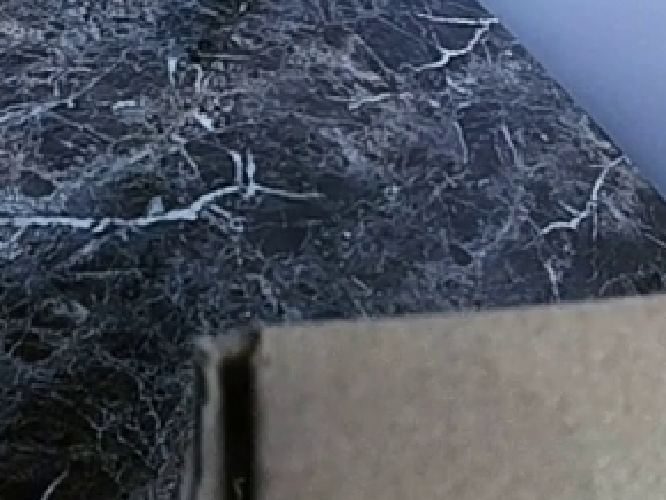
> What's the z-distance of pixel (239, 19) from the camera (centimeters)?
50.3 centimeters.
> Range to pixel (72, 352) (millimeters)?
307 millimeters.
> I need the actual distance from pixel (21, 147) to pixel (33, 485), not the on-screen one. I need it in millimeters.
165 millimeters.
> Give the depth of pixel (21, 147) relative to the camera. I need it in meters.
0.352 meters.
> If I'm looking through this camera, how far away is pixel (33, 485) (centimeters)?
26.6 centimeters.
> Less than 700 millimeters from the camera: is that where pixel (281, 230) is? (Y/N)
Y.
